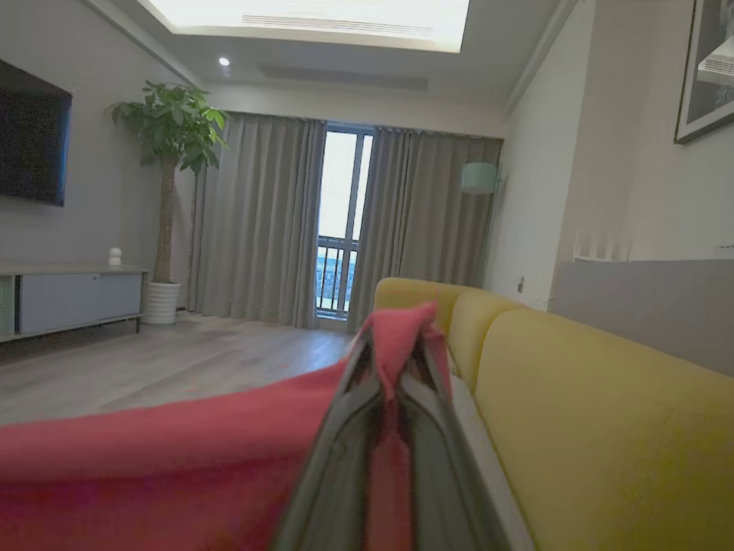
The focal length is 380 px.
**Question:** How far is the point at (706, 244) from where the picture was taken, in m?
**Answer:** about 1.127 meters

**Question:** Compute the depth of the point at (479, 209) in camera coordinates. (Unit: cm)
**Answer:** about 360.5 centimeters

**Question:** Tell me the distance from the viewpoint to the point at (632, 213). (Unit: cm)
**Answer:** about 159.5 centimeters

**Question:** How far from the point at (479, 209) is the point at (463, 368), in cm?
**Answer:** about 223.8 centimeters

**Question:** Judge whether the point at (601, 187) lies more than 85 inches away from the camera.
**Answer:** no

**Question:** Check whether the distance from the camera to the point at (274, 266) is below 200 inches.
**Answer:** yes

